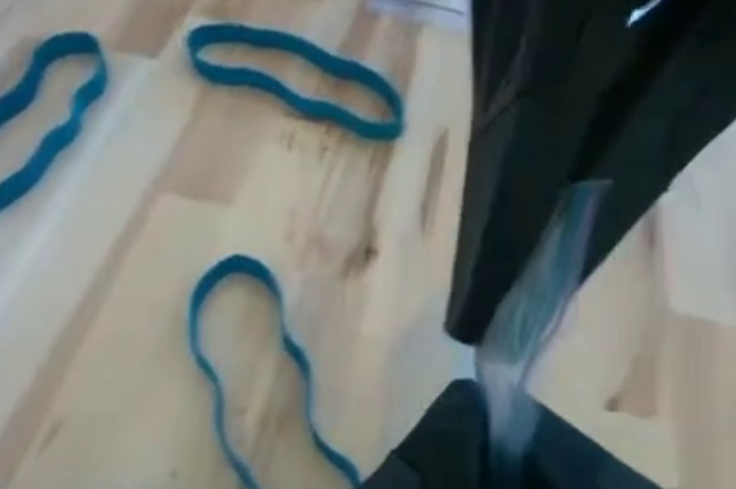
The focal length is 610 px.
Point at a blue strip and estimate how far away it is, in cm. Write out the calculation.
Pixel: (213, 34)
Opposite edges: (189, 34), (403, 114)
Apparent size = √((403 - 189)² + (114 - 34)²) = 228 px
Real size ≈ 15.6 cm
Distance = focal length · real size / apparent size = 610 · 15.6 / 228 = 41.7 cm
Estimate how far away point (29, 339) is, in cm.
29.8
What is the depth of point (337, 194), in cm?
37.2
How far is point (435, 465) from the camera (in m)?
0.072
